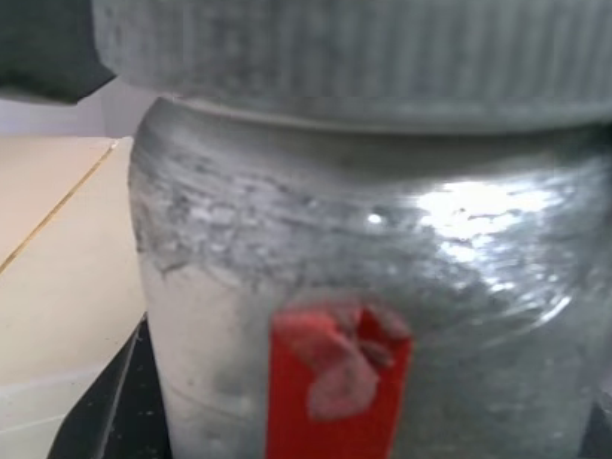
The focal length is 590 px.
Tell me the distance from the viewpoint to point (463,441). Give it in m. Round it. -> 0.05
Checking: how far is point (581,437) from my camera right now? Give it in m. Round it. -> 0.06
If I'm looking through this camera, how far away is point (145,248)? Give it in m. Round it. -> 0.06
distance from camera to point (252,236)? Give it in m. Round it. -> 0.06
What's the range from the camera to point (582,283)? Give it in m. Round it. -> 0.06
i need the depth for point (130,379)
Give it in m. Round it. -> 0.07
